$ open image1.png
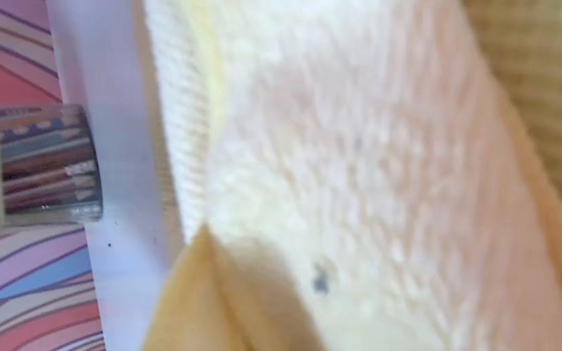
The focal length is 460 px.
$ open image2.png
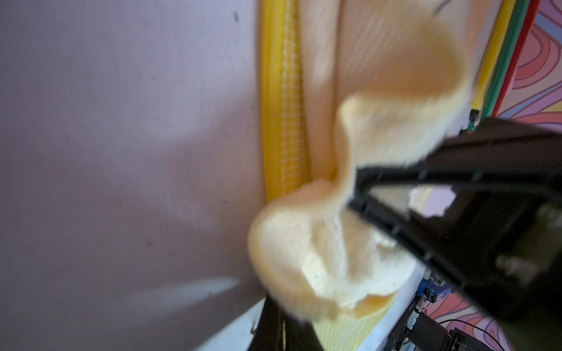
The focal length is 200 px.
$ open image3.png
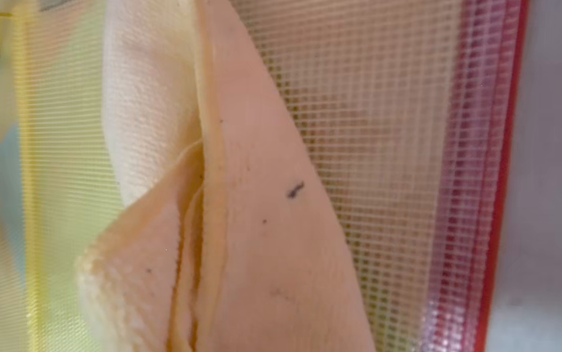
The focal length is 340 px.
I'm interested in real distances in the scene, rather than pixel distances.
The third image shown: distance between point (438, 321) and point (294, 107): 9.1 centimetres
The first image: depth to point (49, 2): 45.5 centimetres
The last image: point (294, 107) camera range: 14.8 centimetres
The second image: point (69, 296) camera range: 4.6 centimetres
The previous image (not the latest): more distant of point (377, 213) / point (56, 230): point (377, 213)
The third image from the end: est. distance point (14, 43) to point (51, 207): 18.4 centimetres
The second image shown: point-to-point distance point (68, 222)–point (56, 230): 0.2 centimetres
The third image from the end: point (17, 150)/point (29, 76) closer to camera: point (17, 150)
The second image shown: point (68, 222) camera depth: 4.1 centimetres
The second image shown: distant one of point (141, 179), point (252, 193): point (252, 193)
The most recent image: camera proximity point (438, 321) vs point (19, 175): point (438, 321)
